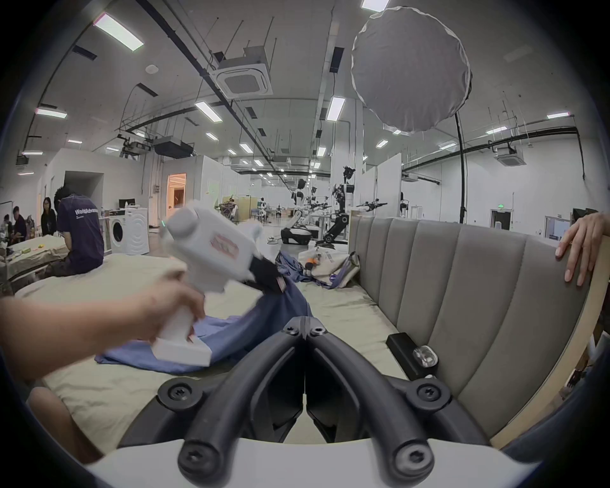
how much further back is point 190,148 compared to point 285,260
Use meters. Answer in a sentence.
Along the viewing axis, point 190,148 lies beyond point 285,260 by 4.85 m.
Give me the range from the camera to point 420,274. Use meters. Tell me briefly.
The z-distance from the camera to point 420,274 is 0.42 m.
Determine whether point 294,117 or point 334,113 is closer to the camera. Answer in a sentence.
Between point 294,117 and point 334,113, the one closer to the camera is point 334,113.
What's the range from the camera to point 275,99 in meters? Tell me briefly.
Point 275,99 appears at a camera distance of 5.44 m.
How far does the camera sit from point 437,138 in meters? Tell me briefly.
Looking through the camera, point 437,138 is about 5.46 m away.
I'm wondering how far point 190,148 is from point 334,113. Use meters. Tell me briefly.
The distance of point 334,113 from point 190,148 is about 5.98 m.
